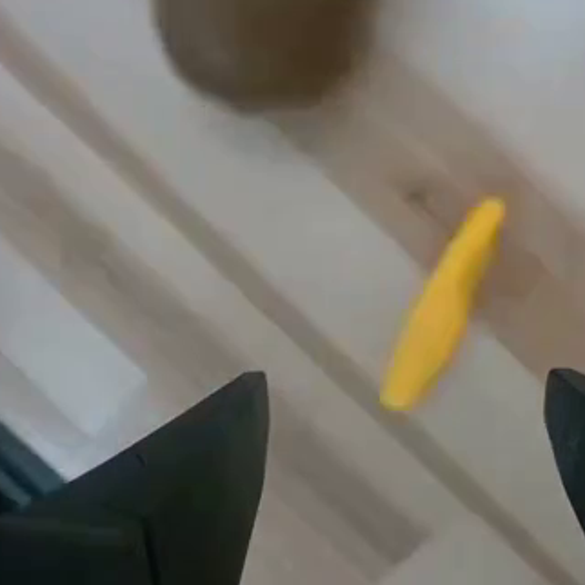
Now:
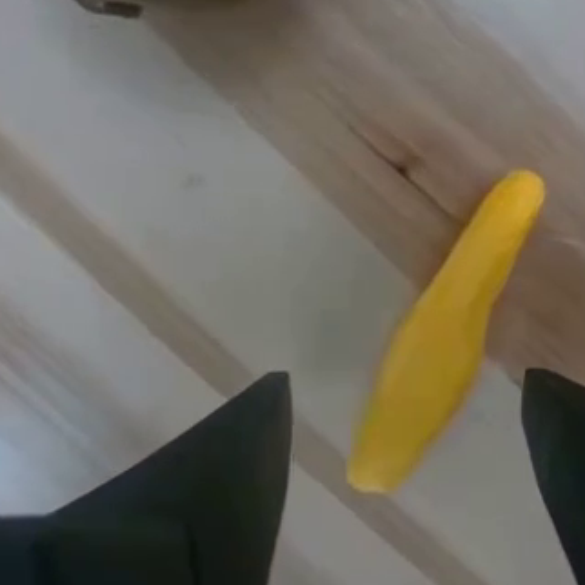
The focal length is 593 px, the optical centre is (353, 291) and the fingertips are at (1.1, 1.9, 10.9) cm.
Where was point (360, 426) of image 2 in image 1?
[389, 363]
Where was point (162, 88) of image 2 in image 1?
[268, 152]
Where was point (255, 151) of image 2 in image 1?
[324, 189]
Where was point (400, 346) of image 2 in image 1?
[412, 306]
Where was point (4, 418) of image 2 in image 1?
[155, 363]
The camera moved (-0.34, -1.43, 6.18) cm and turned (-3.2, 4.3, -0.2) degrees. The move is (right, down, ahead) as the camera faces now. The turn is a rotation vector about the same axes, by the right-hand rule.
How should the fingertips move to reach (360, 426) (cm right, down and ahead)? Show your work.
Same point in image 1: (389, 363)
Lens distortion: small
With the camera's turn undone = (389, 363) rotated by (3.2, -4.3, 0.2) degrees = (344, 330)
Disparity in y = 330 − 426 = -96 px
Pixels from centre = 330 − 291 = 39 px
Depth = (focal length × move down − pixels from centre × move ahead) / disparity = (593 × (-1.43) − 39 × 6.18) / (-96) = (-847.99 − 241.02) / (-96) = -1089.01 / (-96) = 11.3 cm
Right of the camera = (x − centre x) × depth / focal length = (360 − 353) × 11.3 / 593 = 0.1 cm
Down from the camera = (y − centre y) × depth / focal length = (426 − 291) × 11.3 / 593 = 2.6 cm
Offset = (right, down, depth) − fingertips = (0.1, 2.6, 11.3) − (1.1, 1.9, 10.9) = (-1.0, 0.7, 0.4) cm
Between the fingers? yes
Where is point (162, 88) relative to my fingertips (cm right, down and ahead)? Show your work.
Same point in image 1: (268, 152)
Lens distortion: small
With the camera's turn undone = (268, 152) rotated by (3.2, -4.3, 0.2) degrees = (221, 114)
Disparity in x = 221 − 162 = 59 px
Pixels from centre = 221 − 353 = -132 px
Depth = (focal length × move right − pixels from centre × move ahead) / disparity = (593 × (-0.34) − (-132) × 6.18) / 59 = (-201.62 − (-815.76)) / 59 = 614.14 / 59 = 10.4 cm
Right of the camera = (x − centre x) × depth / focal length = (162 − 353) × 10.4 / 593 = -3.3 cm
Down from the camera = (y − centre y) × depth / focal length = (88 − 291) × 10.4 / 593 = -3.6 cm
Offset = (right, down, depth) − fingertips = (-3.3, -3.6, 10.4) − (1.1, 1.9, 10.9) = (-4.4, -5.5, -0.5) cm
Between the fingers? no
